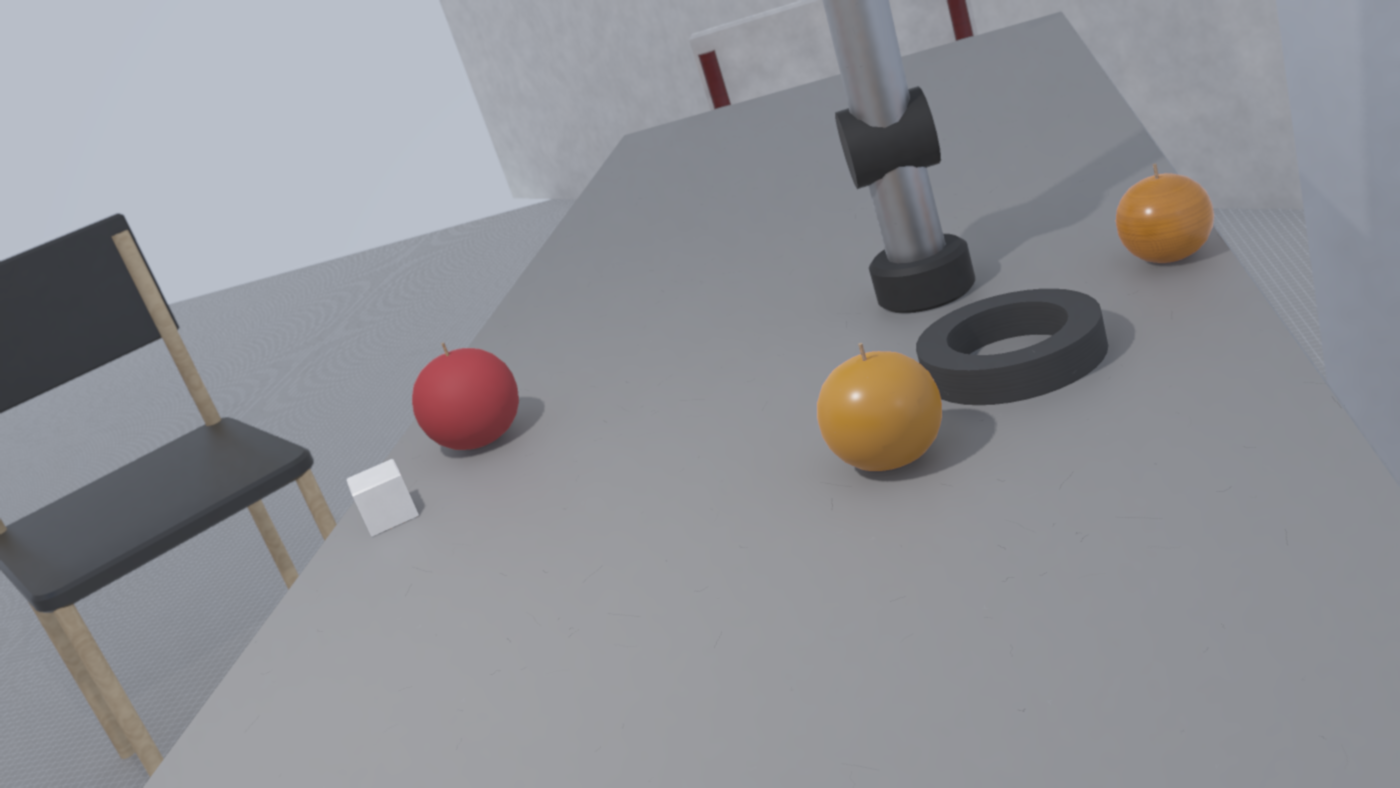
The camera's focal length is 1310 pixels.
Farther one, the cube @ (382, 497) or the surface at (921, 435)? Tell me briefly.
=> The more distant is the cube @ (382, 497).
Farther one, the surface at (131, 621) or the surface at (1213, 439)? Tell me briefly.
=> The more distant is the surface at (131, 621).
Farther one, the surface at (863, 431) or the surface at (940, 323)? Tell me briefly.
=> The more distant is the surface at (940, 323).
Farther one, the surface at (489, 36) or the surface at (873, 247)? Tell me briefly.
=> The more distant is the surface at (489, 36).
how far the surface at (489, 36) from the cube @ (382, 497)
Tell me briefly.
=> Straight line: 4.491 m.
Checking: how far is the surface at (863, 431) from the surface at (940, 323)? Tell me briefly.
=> That's roughly 0.171 m.
